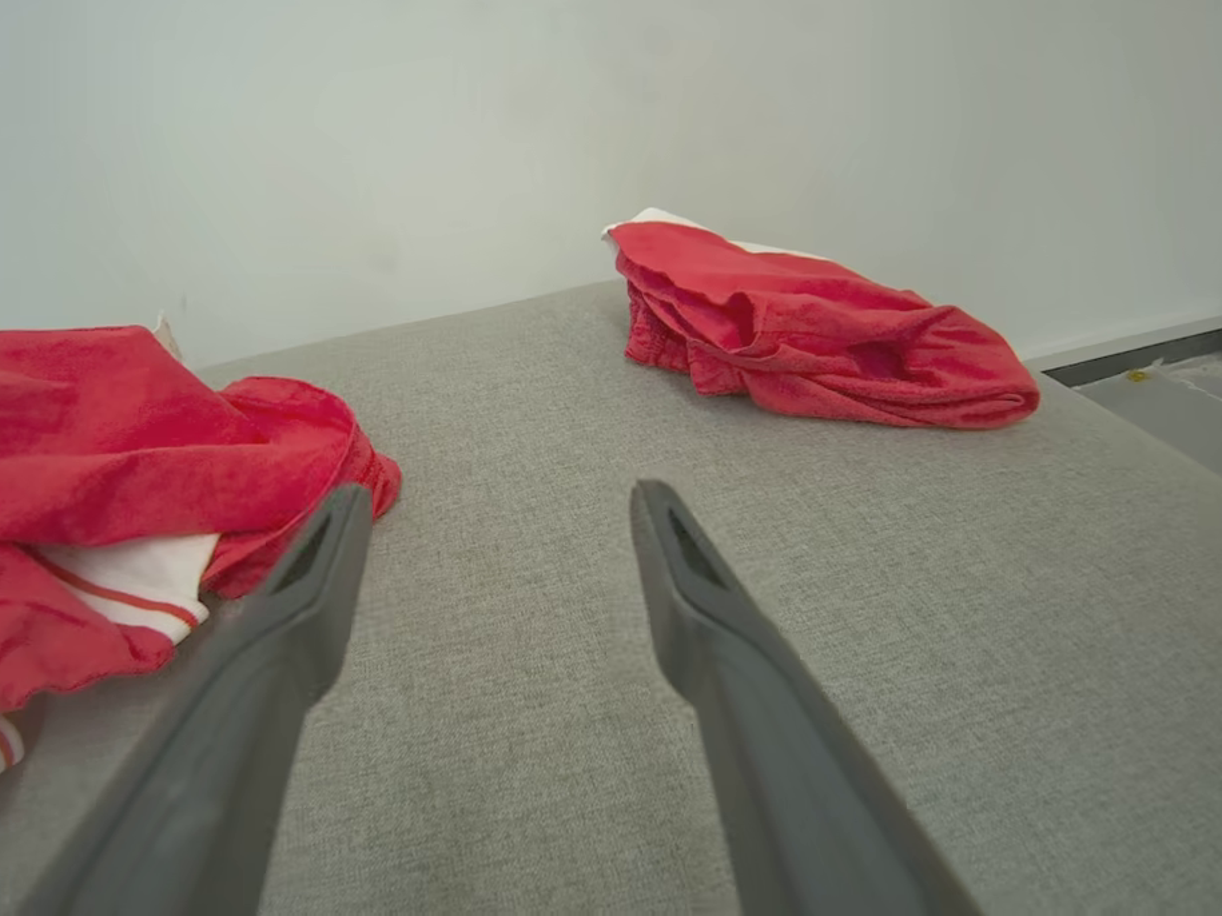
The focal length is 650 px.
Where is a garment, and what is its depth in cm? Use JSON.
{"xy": [756, 317], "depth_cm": 25.3}
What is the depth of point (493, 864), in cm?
15.7
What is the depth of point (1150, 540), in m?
0.21
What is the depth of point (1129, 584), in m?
0.20
